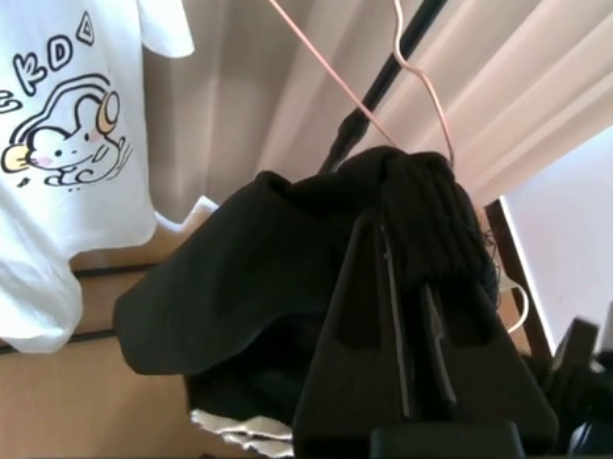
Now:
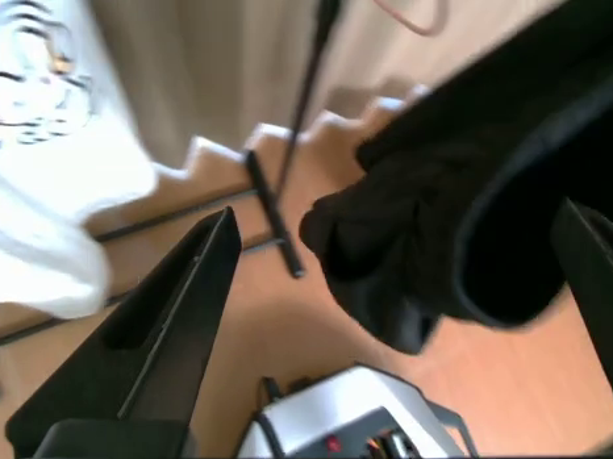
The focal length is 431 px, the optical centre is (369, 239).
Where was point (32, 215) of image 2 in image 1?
[34, 251]
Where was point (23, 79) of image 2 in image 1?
[70, 134]
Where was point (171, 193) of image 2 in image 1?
[162, 244]
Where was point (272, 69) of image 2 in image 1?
[288, 154]
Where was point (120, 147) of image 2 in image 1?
[131, 200]
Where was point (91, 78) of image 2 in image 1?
[125, 139]
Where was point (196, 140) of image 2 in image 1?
[202, 199]
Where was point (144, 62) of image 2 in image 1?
[175, 129]
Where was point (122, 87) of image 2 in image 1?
[149, 145]
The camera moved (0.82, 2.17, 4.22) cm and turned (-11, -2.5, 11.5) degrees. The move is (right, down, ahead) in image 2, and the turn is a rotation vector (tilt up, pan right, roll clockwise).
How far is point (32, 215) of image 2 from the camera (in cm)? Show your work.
In image 1: (34, 251)
Lens distortion: too large to triangulate
Estimated depth ≈ 49.4 cm
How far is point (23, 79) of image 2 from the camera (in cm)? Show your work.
In image 1: (70, 134)
Lens distortion: too large to triangulate
Estimated depth ≈ 43.7 cm
